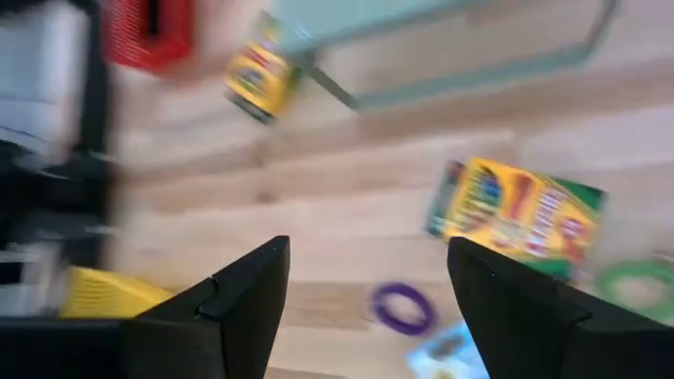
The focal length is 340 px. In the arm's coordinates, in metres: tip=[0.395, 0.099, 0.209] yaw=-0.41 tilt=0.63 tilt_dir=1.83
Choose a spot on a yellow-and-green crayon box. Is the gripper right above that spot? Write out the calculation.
Yellow-and-green crayon box: pixel (518, 215)
Where the gripper would land: (451, 239)
Gap right in the picture ~ 0.054 m
Gap up in the picture ~ 0.019 m
Picture right, in the arm's axes = (cos(yaw), sin(yaw)) = (cos(-0.41), sin(-0.41)) = (0.917, -0.399)
Picture up, in the arm's axes = (-sin(yaw), cos(yaw)) = (0.399, 0.917)
Move = gap right * picture right + gap up * picture up = 0.054 * (0.917, -0.399) + 0.019 * (0.399, 0.917) = (0.057, -0.004) m
Goal = tip + move = (0.395, 0.099) + (0.057, -0.004) = (0.452, 0.095) m
Distance to move = sqrt(0.057**2 + (-0.004)**2) = 0.057 m
Lined up (within 0.02 m)? 0.057 >= 0.02, so no
